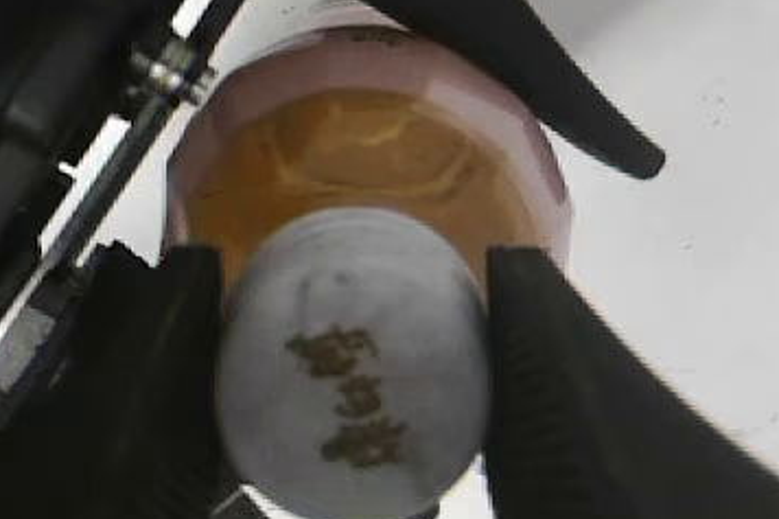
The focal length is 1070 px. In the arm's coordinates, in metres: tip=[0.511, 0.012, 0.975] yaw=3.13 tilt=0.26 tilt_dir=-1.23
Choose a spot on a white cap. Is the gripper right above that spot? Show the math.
White cap: at (357, 388)
Spot straight below the gripper: (358, 332)
Offset right in the image ≈ 0.001 m
Offset up in the image ≈ 0.002 m
Image right, in the arm's axes = (cos(yaw), sin(yaw)) = (cos(3.13), sin(3.13)) = (-1.000, 0.012)
Image up, in the arm's axes = (-sin(yaw), cos(yaw)) = (-0.012, -1.000)
Move = offset right × image right + offset up × image up = 0.001 × (-1.000, 0.012) + 0.002 × (-0.012, -1.000) = (-0.001, -0.002) m
Goal = tip + move = (0.511, 0.012) + (-0.001, -0.002) = (0.510, 0.010) m
Length of the move = √((-0.001)² + (-0.002)²) = 0.002 m
Lined up (within 0.02 m)? 0.002 < 0.02, so yes
